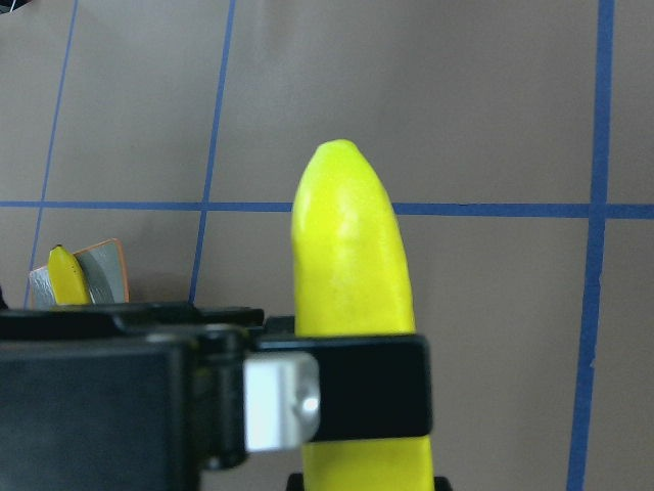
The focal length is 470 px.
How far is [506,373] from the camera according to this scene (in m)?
0.342

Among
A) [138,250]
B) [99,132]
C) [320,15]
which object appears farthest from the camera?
[99,132]

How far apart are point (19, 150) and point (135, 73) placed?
0.350 meters

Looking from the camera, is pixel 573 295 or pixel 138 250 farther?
pixel 138 250

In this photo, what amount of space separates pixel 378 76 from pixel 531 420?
315 millimetres

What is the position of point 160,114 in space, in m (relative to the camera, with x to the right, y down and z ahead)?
(-0.221, -0.172, 0.625)

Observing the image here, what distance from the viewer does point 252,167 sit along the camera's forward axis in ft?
1.689

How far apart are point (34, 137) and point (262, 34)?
53.7 cm

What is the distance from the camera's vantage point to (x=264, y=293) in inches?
18.97

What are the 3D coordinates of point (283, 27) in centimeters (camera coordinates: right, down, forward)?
(-4.8, -23.7, 51.6)

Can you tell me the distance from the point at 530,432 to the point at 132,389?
327mm

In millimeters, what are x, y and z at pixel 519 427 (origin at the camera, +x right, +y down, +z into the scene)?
(136, 129, 332)

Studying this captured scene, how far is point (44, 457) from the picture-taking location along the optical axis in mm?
69

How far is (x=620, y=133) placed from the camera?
320mm

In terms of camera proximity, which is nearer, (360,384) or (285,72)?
(360,384)

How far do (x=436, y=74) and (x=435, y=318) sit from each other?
0.680 ft

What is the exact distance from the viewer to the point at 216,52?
0.576m

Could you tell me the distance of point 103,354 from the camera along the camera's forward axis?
7.1 cm

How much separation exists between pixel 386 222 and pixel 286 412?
0.063 meters

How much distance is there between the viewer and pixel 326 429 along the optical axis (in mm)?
91

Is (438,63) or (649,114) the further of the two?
(438,63)

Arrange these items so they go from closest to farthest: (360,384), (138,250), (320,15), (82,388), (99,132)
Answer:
(82,388), (360,384), (320,15), (138,250), (99,132)

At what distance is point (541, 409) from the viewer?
1.070 feet
